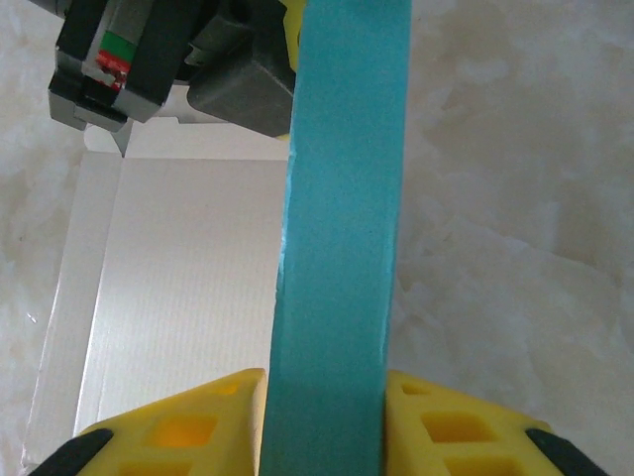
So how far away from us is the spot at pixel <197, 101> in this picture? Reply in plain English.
Roughly 14.2 cm from the viewpoint.
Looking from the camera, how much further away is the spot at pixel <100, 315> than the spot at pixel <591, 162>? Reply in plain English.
4.7 cm more distance.
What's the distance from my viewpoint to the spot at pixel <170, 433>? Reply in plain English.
About 7.1 cm from the camera.
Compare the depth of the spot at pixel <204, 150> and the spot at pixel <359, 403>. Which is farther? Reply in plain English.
The spot at pixel <204, 150> is the more distant one.
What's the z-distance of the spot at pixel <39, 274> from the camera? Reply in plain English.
About 25.6 cm.
